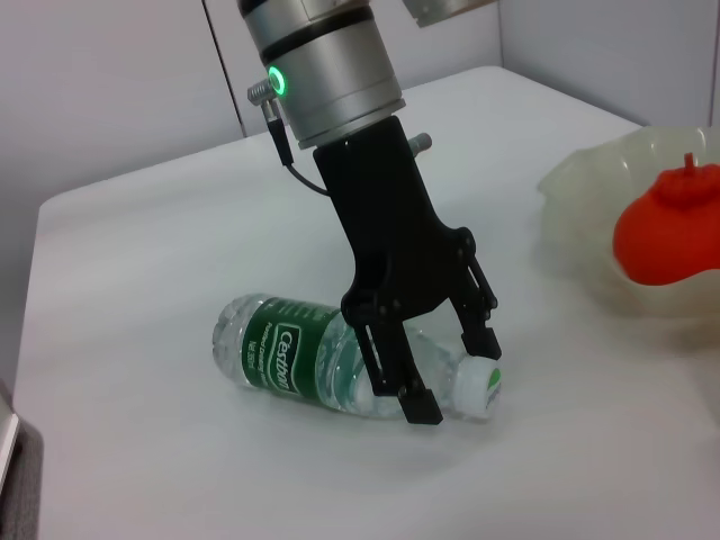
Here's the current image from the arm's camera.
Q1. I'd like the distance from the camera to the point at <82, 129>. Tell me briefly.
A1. Around 32.0 inches.

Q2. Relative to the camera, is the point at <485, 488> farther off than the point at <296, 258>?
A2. No

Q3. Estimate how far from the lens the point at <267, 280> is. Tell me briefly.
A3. I'd estimate 22.2 inches.

